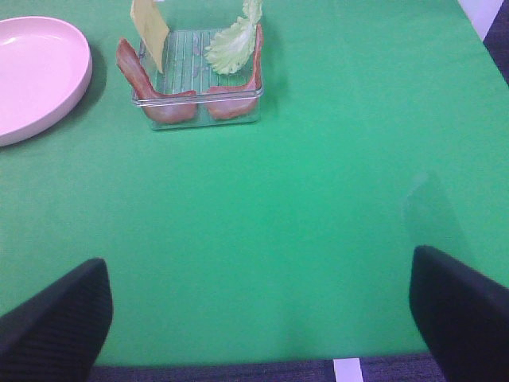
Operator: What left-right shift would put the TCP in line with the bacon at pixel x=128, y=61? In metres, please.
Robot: Roughly 0.118 m to the left for the bacon at pixel x=128, y=61.
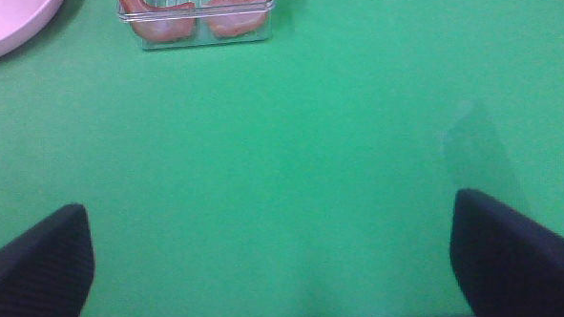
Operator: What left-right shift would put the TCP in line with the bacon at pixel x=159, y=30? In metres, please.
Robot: Roughly 0.085 m to the left for the bacon at pixel x=159, y=30.
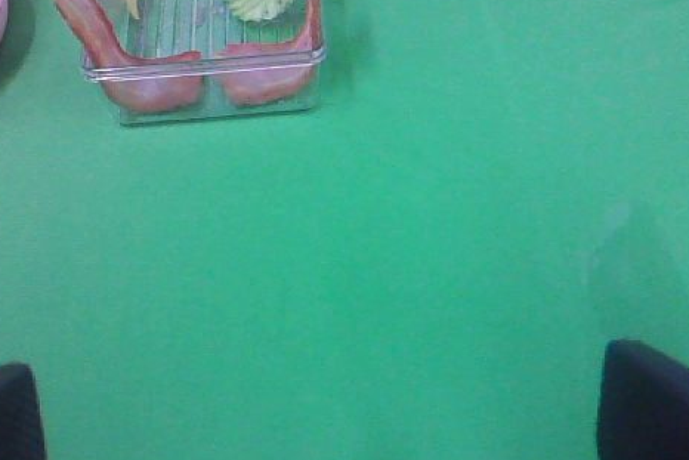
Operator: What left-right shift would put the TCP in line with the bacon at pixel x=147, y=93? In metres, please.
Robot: Roughly 0.085 m to the left for the bacon at pixel x=147, y=93.
